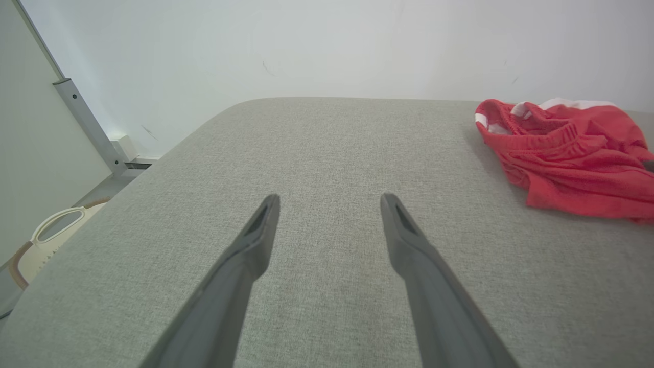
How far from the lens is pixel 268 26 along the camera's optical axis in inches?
22.61

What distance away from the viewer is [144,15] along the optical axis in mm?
600

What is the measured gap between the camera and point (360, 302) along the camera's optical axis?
173 mm

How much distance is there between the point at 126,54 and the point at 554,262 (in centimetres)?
99.5

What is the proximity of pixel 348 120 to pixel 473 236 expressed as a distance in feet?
0.783

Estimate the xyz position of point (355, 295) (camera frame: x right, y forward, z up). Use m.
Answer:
(0.019, 0.176, -0.072)

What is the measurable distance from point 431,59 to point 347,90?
204mm

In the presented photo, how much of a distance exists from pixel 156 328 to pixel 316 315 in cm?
11.4

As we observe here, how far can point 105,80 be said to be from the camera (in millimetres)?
728

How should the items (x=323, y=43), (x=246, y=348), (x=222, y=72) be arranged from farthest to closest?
(x=222, y=72), (x=323, y=43), (x=246, y=348)

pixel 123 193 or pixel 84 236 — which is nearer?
pixel 84 236

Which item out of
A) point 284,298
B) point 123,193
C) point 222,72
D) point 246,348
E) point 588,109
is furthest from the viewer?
point 222,72

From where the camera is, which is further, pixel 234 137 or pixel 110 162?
pixel 110 162

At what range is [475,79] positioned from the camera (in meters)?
0.563

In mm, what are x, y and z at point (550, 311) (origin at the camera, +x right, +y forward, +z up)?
(147, 157, -78)

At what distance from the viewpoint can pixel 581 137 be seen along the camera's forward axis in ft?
0.671

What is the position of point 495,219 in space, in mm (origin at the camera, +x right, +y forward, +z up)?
(142, 208, -22)

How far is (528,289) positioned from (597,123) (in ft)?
0.595

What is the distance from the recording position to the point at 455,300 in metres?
0.062

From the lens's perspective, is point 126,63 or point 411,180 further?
point 126,63

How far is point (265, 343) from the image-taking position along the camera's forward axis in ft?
0.520

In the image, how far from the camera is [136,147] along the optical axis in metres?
0.863

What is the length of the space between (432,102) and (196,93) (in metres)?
0.642
